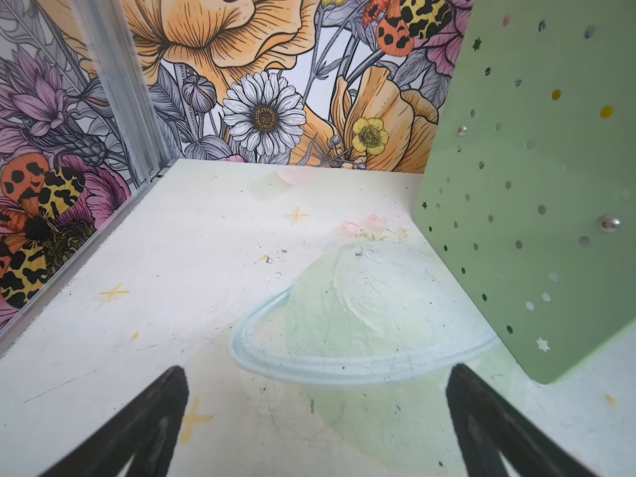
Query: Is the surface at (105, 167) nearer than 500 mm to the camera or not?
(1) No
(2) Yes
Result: (2)
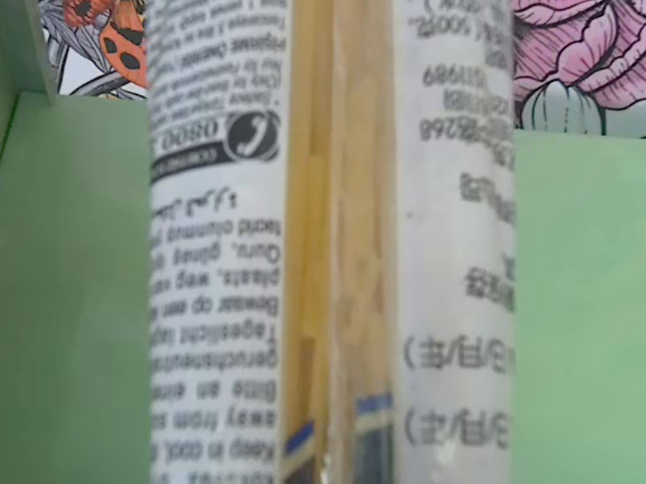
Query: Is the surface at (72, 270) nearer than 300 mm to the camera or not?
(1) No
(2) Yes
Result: (2)
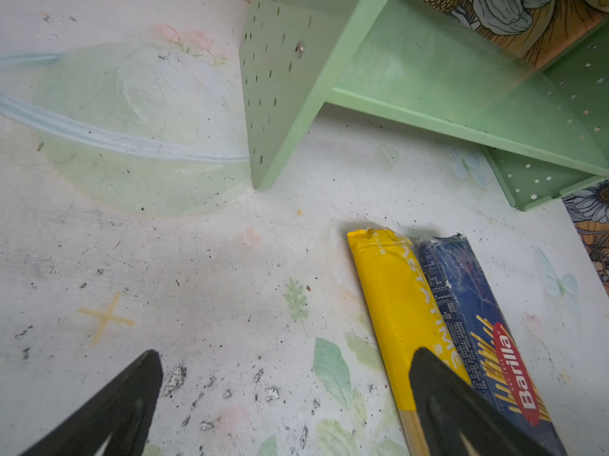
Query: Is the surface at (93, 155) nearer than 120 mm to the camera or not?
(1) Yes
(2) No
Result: (2)
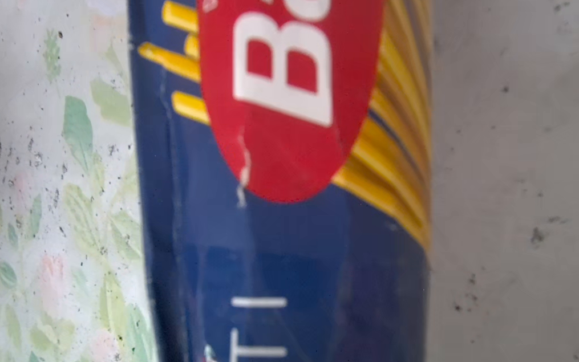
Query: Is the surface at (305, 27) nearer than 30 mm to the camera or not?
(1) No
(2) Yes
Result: (1)
